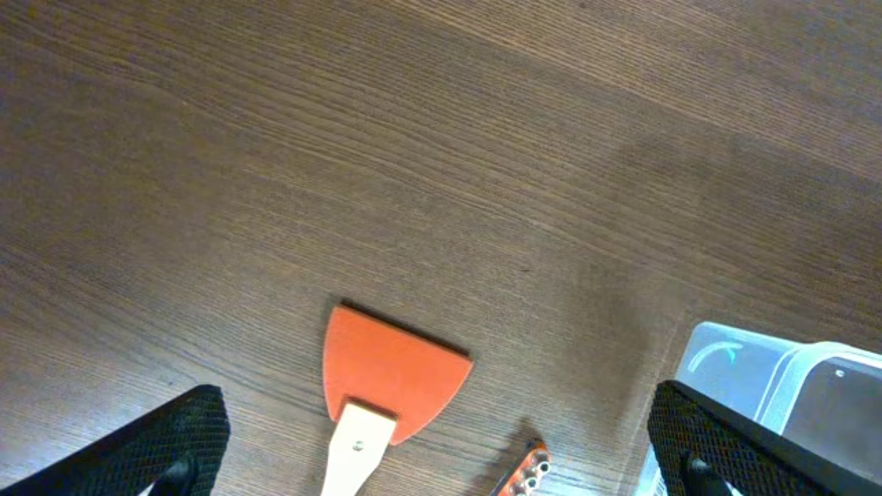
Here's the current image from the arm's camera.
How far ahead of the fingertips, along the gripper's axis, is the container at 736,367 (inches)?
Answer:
6.5 in
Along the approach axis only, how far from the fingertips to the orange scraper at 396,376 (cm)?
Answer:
15.5 cm
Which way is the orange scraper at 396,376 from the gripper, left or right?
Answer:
left
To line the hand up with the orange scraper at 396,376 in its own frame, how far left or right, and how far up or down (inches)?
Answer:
1.2 in to the left and 5.2 in down
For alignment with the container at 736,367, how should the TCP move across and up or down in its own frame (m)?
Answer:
0.200 m to the right and 0.132 m down
